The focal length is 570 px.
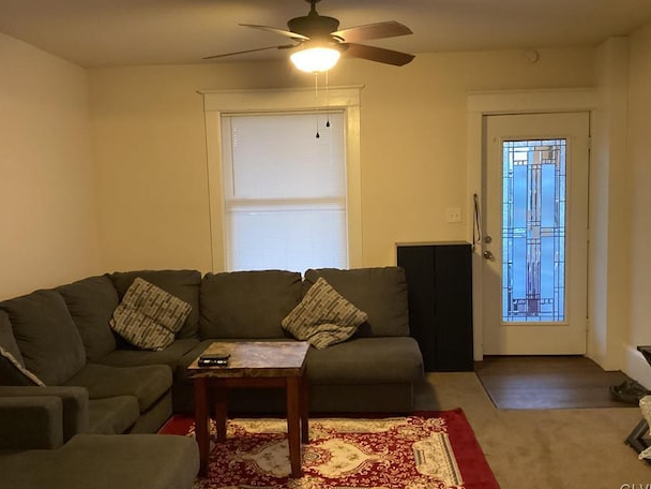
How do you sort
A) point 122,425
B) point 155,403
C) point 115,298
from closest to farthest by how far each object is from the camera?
point 122,425 → point 155,403 → point 115,298

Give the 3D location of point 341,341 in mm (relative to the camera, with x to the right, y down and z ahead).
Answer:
(105, 655, 3874)

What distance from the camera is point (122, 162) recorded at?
191 inches

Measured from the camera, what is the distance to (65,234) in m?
4.40

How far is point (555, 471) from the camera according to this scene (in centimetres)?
290

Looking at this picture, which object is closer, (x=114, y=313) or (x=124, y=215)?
(x=114, y=313)

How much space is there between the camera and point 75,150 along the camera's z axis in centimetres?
457

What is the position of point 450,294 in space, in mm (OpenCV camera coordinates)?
(962, 385, 4433)

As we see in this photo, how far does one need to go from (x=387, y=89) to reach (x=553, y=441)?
2877 mm

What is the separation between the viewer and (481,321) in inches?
189

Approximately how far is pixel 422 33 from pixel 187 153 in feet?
6.93

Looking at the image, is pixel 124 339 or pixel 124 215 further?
pixel 124 215

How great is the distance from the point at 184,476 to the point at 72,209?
9.63ft

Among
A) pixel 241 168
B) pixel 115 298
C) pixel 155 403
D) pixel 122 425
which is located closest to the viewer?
pixel 122 425

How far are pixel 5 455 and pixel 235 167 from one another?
3001mm

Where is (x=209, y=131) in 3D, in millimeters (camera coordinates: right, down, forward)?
(-965, -938, 4758)

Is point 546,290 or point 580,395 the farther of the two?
point 546,290

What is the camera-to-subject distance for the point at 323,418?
3.61m

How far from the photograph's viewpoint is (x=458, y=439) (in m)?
3.27

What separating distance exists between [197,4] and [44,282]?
87.9 inches

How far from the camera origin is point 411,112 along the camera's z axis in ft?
15.4

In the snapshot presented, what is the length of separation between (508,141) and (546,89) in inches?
19.2

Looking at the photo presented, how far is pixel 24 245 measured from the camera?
3.84m
